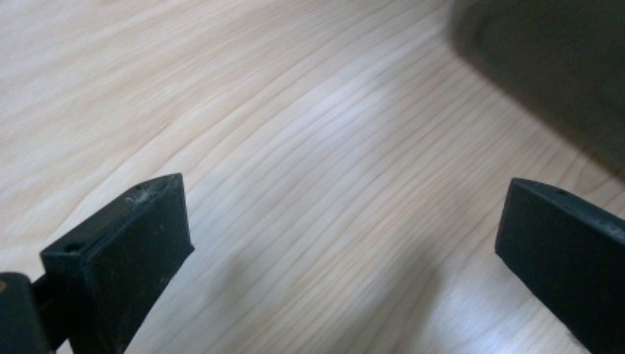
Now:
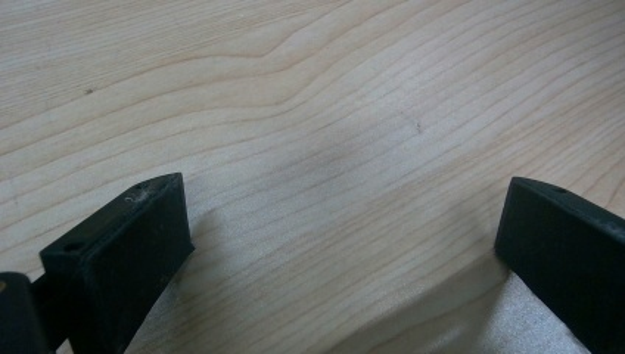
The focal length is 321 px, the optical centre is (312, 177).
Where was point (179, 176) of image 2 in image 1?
on the gripper
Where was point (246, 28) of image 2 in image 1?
[33, 204]
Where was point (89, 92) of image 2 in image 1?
out of view
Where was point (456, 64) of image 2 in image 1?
[256, 204]
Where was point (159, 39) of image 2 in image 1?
out of view
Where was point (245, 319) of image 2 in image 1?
out of view
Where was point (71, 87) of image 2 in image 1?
out of view
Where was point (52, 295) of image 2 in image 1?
on the gripper
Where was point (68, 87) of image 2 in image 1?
out of view
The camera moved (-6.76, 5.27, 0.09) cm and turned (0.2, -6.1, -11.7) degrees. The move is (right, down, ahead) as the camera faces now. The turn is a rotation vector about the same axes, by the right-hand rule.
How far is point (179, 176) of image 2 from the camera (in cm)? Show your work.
In image 1: it moves with the camera, so can't triangulate
Depth: about 8.3 cm
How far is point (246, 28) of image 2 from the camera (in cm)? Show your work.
In image 1: (33, 204)
Lens distortion: small
With the camera's turn undone = (33, 204) rotated by (-0.2, 6.1, 11.7) degrees = (88, 154)
Shift in x = 88 - 246 = -158 px
Pixels from centre = 88 - 312 = -224 px
Depth = (focal length * move right - pixels from centre * move ahead) / shift = (321 * (-6.76) - (-224) * 0.09) / (-158) = (-2169.96 - (-20.16)) / (-158) = -2149.8 / (-158) = 13.6 cm
